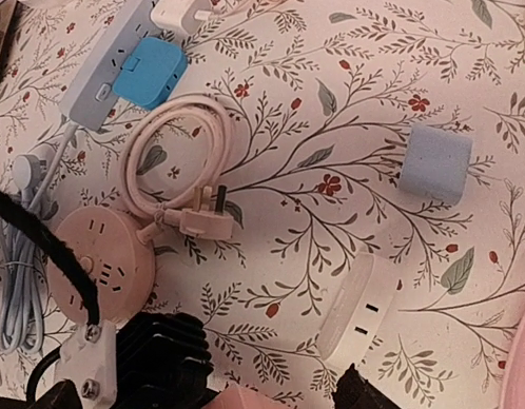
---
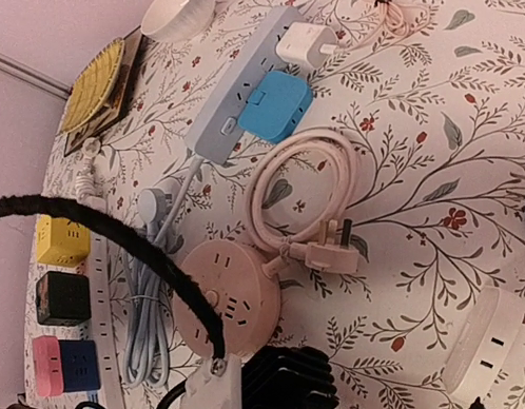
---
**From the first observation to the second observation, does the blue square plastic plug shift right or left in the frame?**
Right.

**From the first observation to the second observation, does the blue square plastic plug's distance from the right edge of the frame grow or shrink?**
Shrink.

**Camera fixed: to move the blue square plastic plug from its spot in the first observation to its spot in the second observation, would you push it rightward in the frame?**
Yes.

